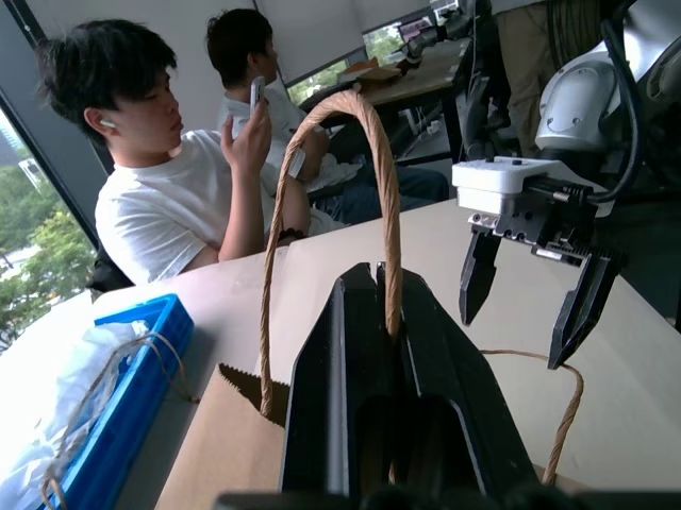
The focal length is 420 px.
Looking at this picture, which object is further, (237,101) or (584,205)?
(237,101)

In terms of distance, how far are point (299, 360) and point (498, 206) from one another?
8.04 inches

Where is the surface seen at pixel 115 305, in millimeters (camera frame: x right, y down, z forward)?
(-394, 81, 735)

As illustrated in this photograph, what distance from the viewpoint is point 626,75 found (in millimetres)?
230

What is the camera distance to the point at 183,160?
867mm

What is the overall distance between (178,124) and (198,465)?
2.565 feet

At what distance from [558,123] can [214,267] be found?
0.605m

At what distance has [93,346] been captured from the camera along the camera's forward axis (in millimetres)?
450

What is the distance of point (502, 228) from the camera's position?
24.9 cm

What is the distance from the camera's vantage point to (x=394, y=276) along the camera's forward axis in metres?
0.073

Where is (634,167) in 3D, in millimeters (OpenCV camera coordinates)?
(142, -45, 201)

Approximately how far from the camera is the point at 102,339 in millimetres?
461

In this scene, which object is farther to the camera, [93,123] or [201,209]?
[201,209]

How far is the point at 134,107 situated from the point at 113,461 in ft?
1.937

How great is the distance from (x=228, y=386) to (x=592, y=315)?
21.1cm

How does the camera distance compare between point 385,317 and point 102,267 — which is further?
point 102,267

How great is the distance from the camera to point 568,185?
0.227 m

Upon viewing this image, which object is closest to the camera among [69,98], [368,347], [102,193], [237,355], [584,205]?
[368,347]

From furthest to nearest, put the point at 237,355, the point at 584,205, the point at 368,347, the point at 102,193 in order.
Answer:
the point at 102,193
the point at 237,355
the point at 584,205
the point at 368,347

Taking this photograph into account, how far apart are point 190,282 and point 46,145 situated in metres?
0.593

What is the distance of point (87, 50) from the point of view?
670mm

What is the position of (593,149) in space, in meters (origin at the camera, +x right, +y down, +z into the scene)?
(0.158, -0.069, 0.262)

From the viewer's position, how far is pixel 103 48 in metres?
0.671
